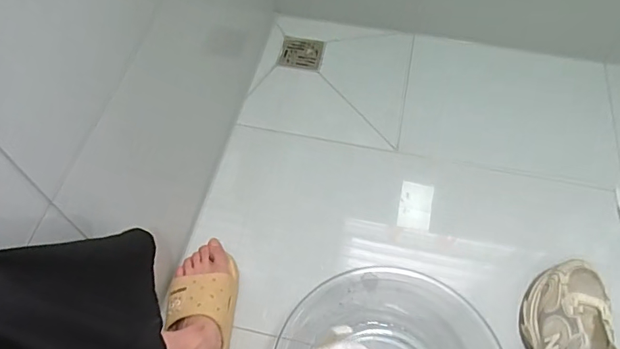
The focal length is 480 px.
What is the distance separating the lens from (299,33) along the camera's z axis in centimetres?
121.7

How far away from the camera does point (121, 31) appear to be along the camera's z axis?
1.771ft

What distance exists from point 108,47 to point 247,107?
541mm

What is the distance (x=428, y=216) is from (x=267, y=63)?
0.524 m

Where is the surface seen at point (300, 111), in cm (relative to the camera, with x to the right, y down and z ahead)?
(-2.2, -13.8, 105.5)

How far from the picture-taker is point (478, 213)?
3.151 ft

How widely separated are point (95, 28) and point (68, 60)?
49mm

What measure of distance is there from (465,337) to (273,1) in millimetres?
893

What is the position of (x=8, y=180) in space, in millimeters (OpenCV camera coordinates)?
(-261, 5, 415)

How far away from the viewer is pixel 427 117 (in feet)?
3.412

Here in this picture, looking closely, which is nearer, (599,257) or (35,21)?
(35,21)

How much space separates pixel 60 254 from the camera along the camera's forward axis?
18.76 inches

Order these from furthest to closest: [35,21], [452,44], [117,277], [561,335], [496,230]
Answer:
[452,44] > [496,230] > [561,335] > [117,277] > [35,21]

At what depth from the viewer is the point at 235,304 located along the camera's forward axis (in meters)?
0.805

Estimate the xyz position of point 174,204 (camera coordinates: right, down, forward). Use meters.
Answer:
(-0.246, 0.054, 0.869)

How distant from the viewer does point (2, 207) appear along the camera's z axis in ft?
1.371

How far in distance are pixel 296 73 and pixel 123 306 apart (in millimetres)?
720

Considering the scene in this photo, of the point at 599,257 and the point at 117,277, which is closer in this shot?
the point at 117,277

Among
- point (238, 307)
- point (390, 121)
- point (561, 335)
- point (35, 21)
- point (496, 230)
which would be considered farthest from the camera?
point (390, 121)

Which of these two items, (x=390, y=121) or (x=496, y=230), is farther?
(x=390, y=121)

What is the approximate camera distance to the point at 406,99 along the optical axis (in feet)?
3.510

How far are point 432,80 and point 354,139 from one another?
24.3cm

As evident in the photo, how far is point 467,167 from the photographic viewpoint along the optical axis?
987 mm
